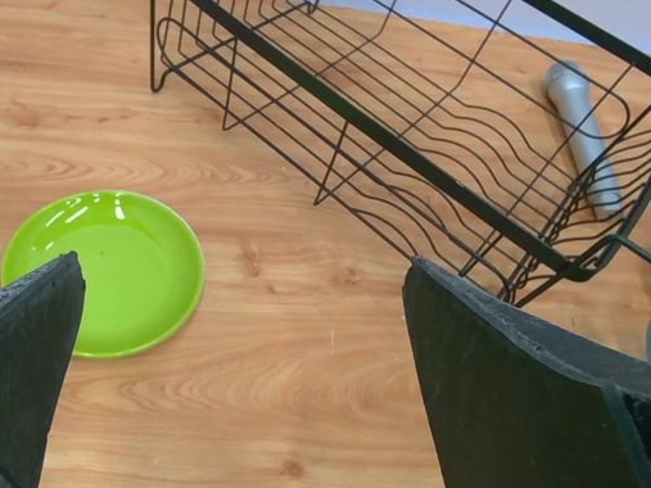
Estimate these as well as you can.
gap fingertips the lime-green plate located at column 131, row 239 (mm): 330
